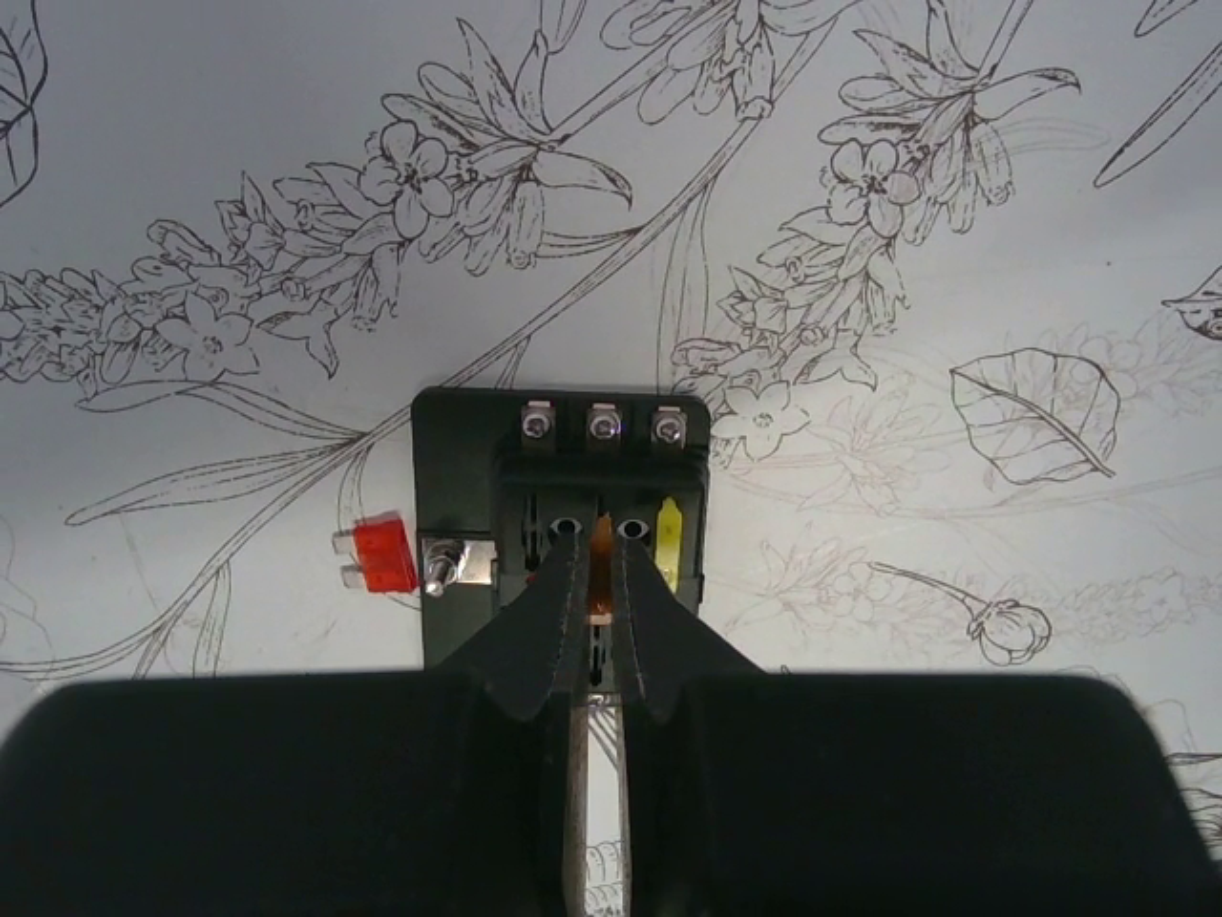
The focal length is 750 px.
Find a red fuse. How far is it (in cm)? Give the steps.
Position in the image: (379, 545)
Opposite edges: (364, 520), (383, 590)
Size in pixels = sqrt((383 - 364)^2 + (590 - 520)^2) = 73 px
True size ≈ 1.9 cm
Depth = focal length * true size / size in pixels = 750 * 1.9 / 73 = 19.5 cm
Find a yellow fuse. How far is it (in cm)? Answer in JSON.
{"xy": [669, 543], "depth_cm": 16.7}
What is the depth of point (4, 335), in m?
0.176
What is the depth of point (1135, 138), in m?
0.161
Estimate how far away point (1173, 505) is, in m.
0.188
